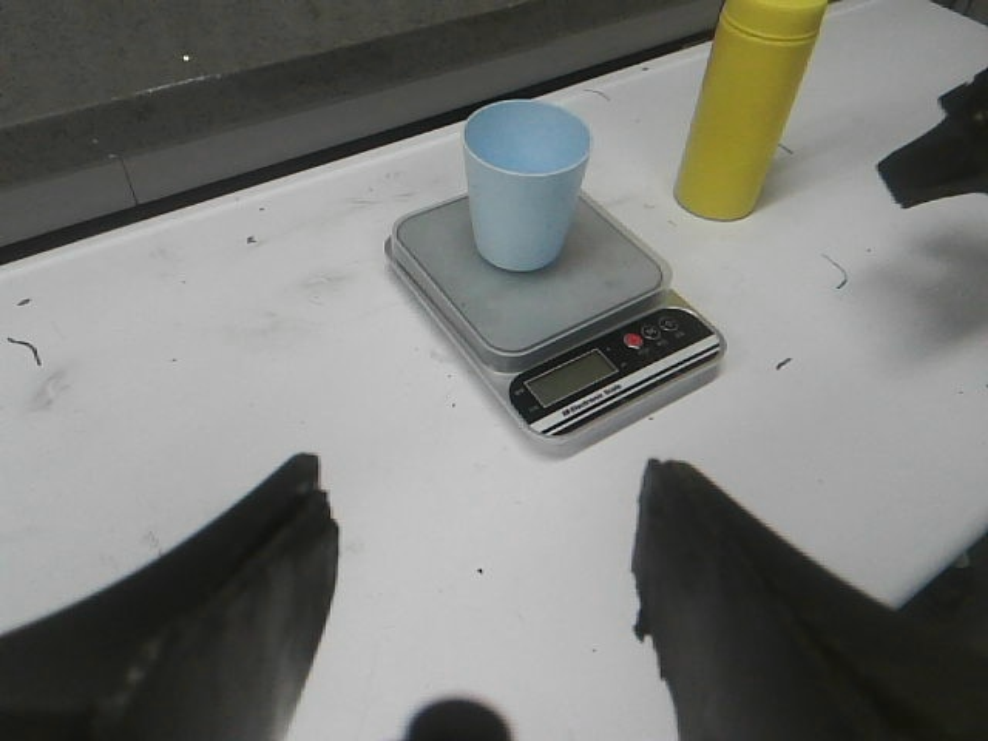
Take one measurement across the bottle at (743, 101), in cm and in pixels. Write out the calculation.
True size ≈ 6.1 cm
Opposite edges: (700, 89), (788, 115)
Size in pixels = sqrt((788 - 700)^2 + (115 - 89)^2) = 92 px
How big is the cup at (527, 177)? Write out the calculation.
True size ≈ 10.1 cm
Opposite edges: (527, 101), (527, 270)
Size in pixels = 270 - 101 = 169 px
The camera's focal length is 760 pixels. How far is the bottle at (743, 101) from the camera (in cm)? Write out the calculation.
Depth = focal length * true size / size in pixels = 760 * 6.1 / 92 = 50.4 cm
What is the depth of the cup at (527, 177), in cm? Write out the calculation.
Depth = focal length * true size / size in pixels = 760 * 10.1 / 169 = 45.4 cm
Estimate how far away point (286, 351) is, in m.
0.472
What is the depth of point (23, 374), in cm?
45.0
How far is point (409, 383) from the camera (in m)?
0.458
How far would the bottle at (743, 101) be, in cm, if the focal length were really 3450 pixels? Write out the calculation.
Depth = focal length * true size / size in pixels = 3450 * 6.1 / 92 = 228.8 cm
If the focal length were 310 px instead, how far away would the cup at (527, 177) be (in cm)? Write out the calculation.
Depth = focal length * true size / size in pixels = 310 * 10.1 / 169 = 18.5 cm
